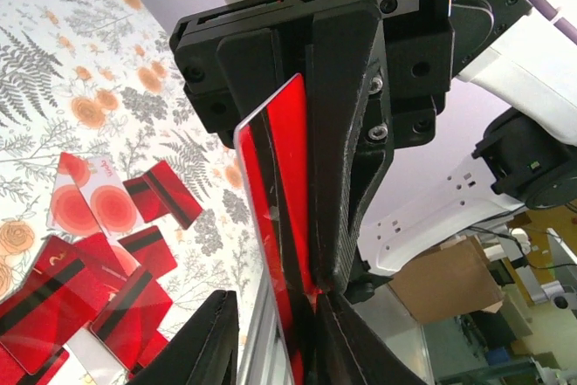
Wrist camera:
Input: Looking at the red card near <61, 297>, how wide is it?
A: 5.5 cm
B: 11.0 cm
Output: A
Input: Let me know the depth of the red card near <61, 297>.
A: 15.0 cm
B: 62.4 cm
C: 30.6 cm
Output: C
